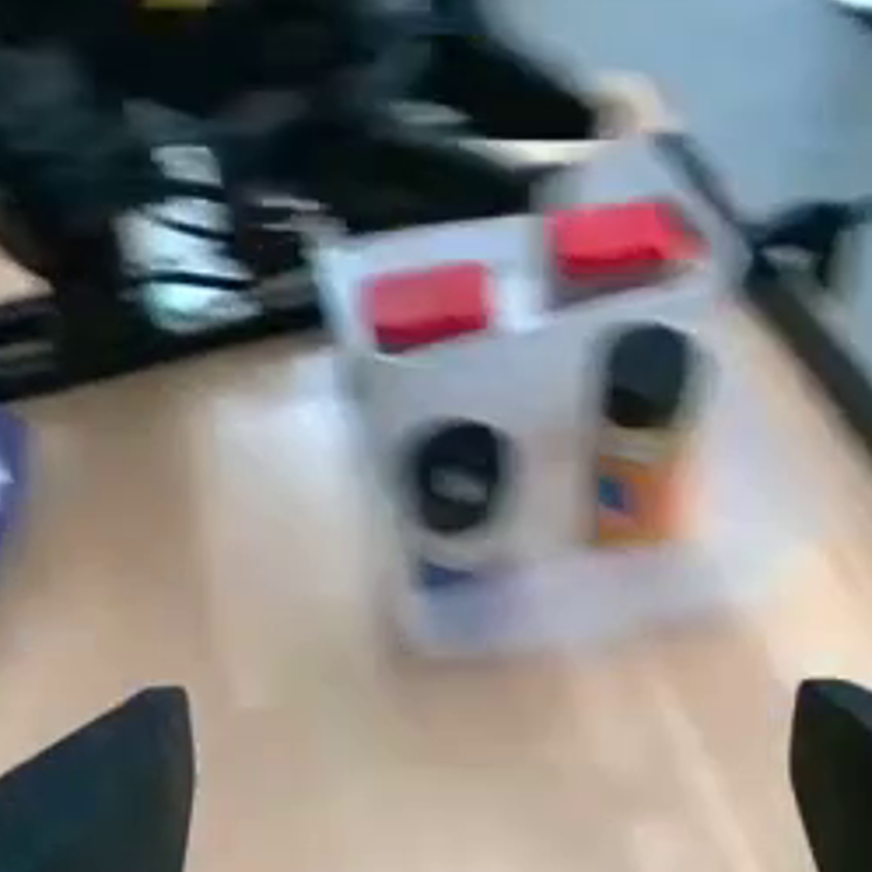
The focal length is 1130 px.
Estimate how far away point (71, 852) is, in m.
0.078
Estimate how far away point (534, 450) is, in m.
0.601
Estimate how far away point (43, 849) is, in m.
0.074
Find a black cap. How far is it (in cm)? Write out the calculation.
Position in the image: (649, 348)
Edges: (604, 376), (691, 376)
Span in the image = 691 - 604 = 87 px
Real span ≈ 3.7 cm
Distance from the camera = focal length · real span / span in the image = 1130 · 3.7 / 87 = 48.1 cm
